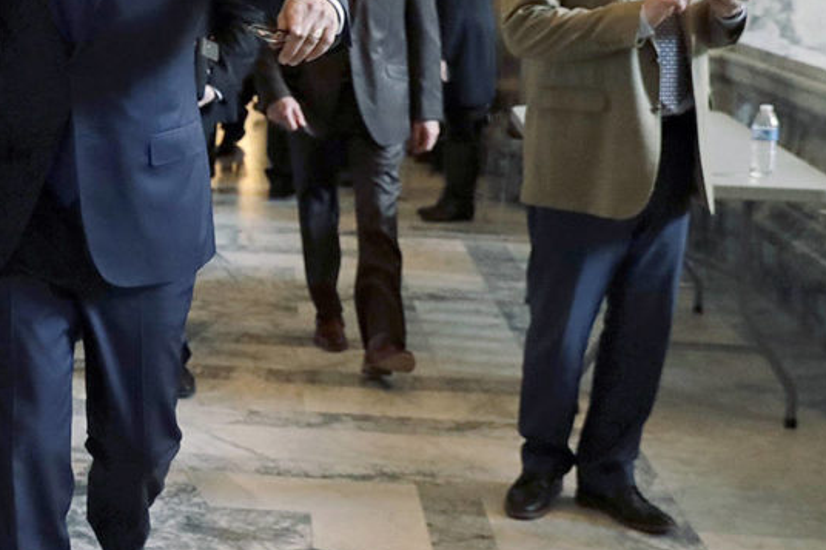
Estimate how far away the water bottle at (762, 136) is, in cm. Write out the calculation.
Edge pixels: (764, 103), (764, 177)
Actual span ≈ 24.3 cm
Span in pixels = 177 - 103 = 74 px
Focal length ≈ 1710 px
Distance = focal length · actual span / span in pixels = 1710 · 24.3 / 74 = 561.5 cm
